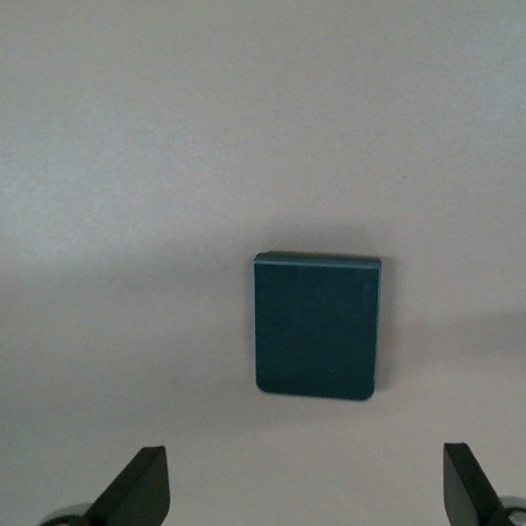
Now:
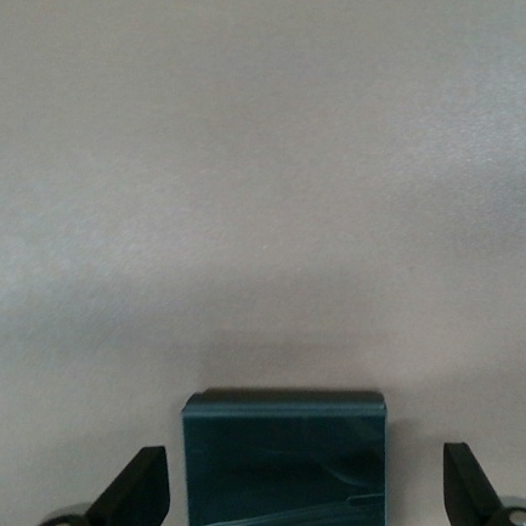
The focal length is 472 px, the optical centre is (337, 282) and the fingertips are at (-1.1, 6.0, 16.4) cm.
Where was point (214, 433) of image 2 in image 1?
[273, 273]
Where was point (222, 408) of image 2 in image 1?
[279, 260]
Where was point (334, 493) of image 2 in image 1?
[347, 327]
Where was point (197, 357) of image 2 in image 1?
[262, 230]
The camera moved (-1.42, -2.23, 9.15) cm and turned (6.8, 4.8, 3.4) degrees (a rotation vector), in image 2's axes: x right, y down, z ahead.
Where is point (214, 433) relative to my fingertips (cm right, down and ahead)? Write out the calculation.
Same point in image 1: (273, 273)
Lens distortion: small
With the camera's turn undone = (273, 273) rotated by (-6.8, -4.8, -3.4) degrees = (233, 335)
Shift in y = 335 − 433 = -98 px
Pixels from centre = 335 − 282 = 53 px
Depth = (focal length × move down − pixels from centre × move ahead) ÷ shift = (472 × (-2.23) − 53 × 9.15) ÷ (-98) = (-1052.56 − 484.95) ÷ (-98) = -1537.51 ÷ (-98) = 15.7 cm
Right of the camera = (x − centre x) × depth ÷ focal length = (214 − 337) × 15.7 ÷ 472 = -4.1 cm
Down from the camera = (y − centre y) × depth ÷ focal length = (433 − 282) × 15.7 ÷ 472 = 5.0 cm
From the fingertips = (right, down, depth) − fingertips = (-4.1, 5.0, 15.7) − (-1.1, 6.0, 16.4) = (-3.0, -1.0, -0.7) cm
Would the fingertips close on that exact spot? maybe
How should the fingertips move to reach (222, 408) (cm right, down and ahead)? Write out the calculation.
Same point in image 1: (279, 260)
Lens distortion: small
With the camera's turn undone = (279, 260) rotated by (-6.8, -4.8, -3.4) degrees = (239, 321)
Shift in y = 321 − 408 = -87 px
Pixels from centre = 321 − 282 = 39 px
Depth = (focal length × move down − pixels from centre × move ahead) ÷ shift = (472 × (-2.23) − 39 × 9.15) ÷ (-87) = (-1052.56 − 356.85) ÷ (-87) = -1409.41 ÷ (-87) = 16.2 cm
Right of the camera = (x − centre x) × depth ÷ focal length = (222 − 337) × 16.2 ÷ 472 = -3.9 cm
Down from the camera = (y − centre y) × depth ÷ focal length = (408 − 282) × 16.2 ÷ 472 = 4.3 cm
From the fingertips = (right, down, depth) − fingertips = (-3.9, 4.3, 16.2) − (-1.1, 6.0, 16.4) = (-2.8, -1.7, -0.2) cm
Would the fingertips close on that exact spot? maybe
